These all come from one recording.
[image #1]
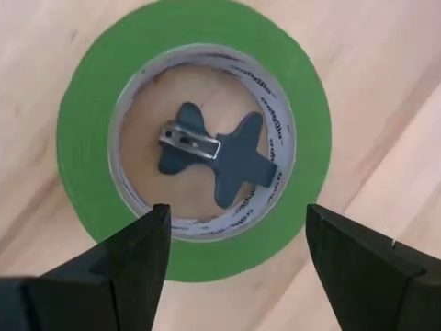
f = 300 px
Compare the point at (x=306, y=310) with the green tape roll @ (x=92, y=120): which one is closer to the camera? the green tape roll @ (x=92, y=120)
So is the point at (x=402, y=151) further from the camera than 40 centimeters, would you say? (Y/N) N
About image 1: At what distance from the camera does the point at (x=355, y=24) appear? approximately 16.9 centimeters
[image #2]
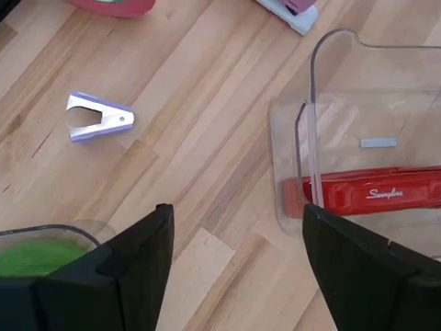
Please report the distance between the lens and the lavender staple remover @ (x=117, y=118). approximately 25.7 centimeters
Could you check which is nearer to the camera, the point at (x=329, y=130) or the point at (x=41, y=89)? the point at (x=41, y=89)
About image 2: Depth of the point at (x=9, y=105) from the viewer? approximately 25.2 centimeters
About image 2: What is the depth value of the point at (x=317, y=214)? approximately 9.6 centimeters
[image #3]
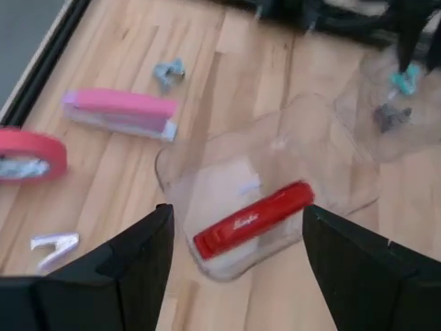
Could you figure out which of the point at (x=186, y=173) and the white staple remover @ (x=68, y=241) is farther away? the point at (x=186, y=173)
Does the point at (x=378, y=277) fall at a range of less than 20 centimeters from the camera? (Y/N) Y
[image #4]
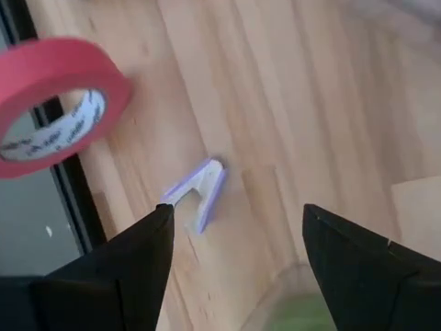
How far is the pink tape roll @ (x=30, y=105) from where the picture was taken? approximately 16.7 centimeters
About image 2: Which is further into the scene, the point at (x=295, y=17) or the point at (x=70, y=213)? the point at (x=295, y=17)
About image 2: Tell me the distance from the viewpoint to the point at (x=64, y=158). approximately 25.9 centimeters
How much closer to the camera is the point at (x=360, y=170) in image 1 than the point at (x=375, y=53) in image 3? 42.9 centimeters
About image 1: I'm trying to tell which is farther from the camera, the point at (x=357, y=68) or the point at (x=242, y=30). the point at (x=357, y=68)
